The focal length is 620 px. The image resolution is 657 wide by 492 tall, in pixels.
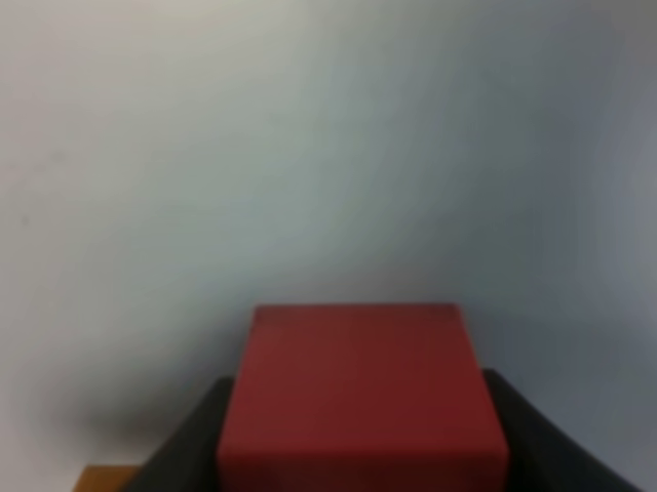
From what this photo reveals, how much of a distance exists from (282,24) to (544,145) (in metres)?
0.049

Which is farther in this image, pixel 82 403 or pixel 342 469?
pixel 82 403

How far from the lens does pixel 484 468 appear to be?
0.089 metres

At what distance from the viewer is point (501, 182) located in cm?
11.0

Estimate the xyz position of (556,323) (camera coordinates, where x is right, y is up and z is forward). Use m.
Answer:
(0.045, -0.015, 0.122)

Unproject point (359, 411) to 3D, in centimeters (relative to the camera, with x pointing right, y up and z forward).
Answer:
(0.5, -2.4, 9.3)

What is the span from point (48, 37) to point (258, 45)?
33 millimetres

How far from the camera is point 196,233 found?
0.113 metres

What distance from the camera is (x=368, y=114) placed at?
0.344 feet

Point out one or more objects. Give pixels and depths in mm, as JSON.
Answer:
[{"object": "red block", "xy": [359, 390], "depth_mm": 97}]

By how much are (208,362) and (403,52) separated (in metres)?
0.069

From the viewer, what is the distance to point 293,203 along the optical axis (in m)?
0.111

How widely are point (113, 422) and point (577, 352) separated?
0.088 metres

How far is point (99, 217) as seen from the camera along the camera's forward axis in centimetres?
11.1

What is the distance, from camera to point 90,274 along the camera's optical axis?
4.55 inches

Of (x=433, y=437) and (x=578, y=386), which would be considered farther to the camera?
(x=578, y=386)

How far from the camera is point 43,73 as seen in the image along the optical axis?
10.1 centimetres
